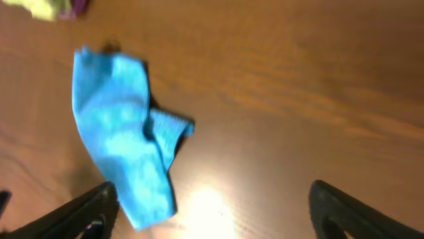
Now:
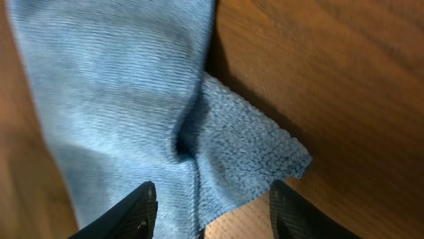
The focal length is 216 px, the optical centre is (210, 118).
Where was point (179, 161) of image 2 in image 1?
[148, 142]
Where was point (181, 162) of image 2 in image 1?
[149, 142]
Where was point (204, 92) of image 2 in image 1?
[151, 116]
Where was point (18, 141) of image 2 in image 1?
[74, 176]
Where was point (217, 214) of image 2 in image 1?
[170, 161]
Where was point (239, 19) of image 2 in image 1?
[158, 88]
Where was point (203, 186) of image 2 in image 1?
[161, 151]
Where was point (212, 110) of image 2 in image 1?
[156, 121]
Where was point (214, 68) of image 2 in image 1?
[155, 107]
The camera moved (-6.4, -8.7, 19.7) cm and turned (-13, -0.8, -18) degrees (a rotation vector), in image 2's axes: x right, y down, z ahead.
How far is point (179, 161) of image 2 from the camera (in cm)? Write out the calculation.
Same point in image 1: (148, 142)
Lens distortion: small
Corrected for the turn = (148, 142) rotated by (13, 0.8, 18) degrees = (154, 74)
Disparity in y = 74 - 161 = -87 px
Pixels from centre = 74 - 118 = -44 px
Depth = (focal length * move down - pixels from centre * move ahead) / disparity = (216 * (-8.7) - (-44) * 19.7) / (-87) = (-1879.2 - (-866.8)) / (-87) = -1012.4 / (-87) = 11.6 cm
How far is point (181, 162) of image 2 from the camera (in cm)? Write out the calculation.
Same point in image 1: (149, 142)
Lens distortion: small
Corrected for the turn = (149, 142) rotated by (13, 0.8, 18) degrees = (155, 74)
Disparity in y = 74 - 162 = -88 px
Pixels from centre = 74 - 118 = -44 px
Depth = (focal length * move down - pixels from centre * move ahead) / disparity = (216 * (-8.7) - (-44) * 19.7) / (-88) = (-1879.2 - (-866.8)) / (-88) = -1012.4 / (-88) = 11.5 cm
